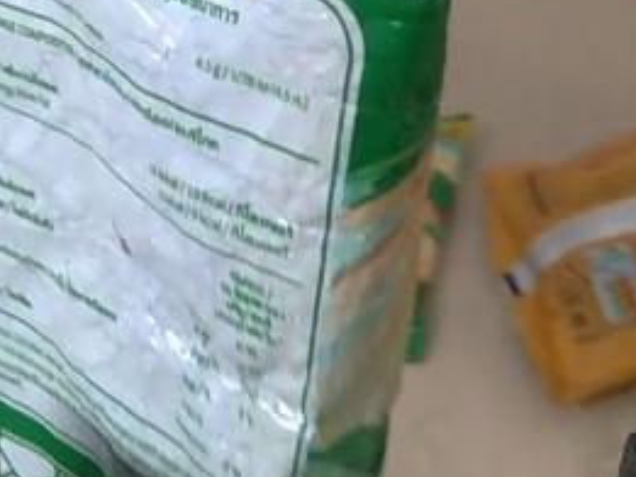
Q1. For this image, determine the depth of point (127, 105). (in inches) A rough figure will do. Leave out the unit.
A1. 3

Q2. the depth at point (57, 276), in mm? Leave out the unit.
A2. 93

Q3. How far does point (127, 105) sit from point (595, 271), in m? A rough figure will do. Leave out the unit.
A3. 0.41

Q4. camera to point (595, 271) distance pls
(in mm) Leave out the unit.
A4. 459

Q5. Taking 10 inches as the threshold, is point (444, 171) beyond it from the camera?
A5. yes

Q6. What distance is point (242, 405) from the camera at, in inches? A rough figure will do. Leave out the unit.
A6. 3

